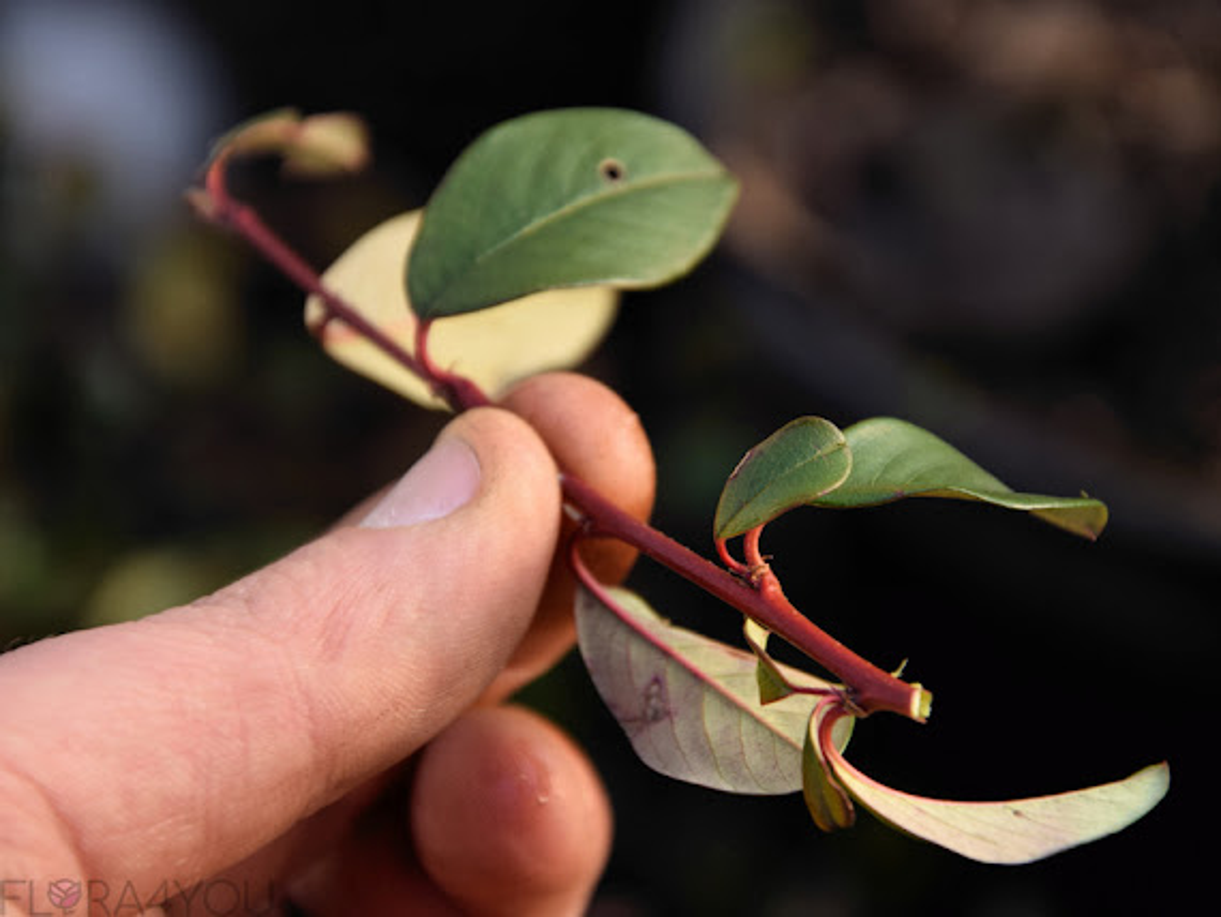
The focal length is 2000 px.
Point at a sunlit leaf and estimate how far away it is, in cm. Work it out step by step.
Location: (1007, 817)
Edge pixels: (853, 800), (1144, 813)
Apparent span = sqrt((1144 - 853)^2 + (813 - 800)^2) = 291 px
Real span ≈ 2.9 cm
Distance = focal length * real span / apparent span = 2000 * 2.9 / 291 = 19.9 cm
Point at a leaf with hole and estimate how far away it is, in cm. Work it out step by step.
Location: (566, 208)
Edge pixels: (416, 247), (725, 170)
Apparent span = sqrt((725 - 416)^2 + (247 - 170)^2) = 318 px
Real span ≈ 3.7 cm
Distance = focal length * real span / apparent span = 2000 * 3.7 / 318 = 23.3 cm
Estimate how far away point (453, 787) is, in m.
0.262
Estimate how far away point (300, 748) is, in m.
0.212
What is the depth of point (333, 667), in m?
0.212
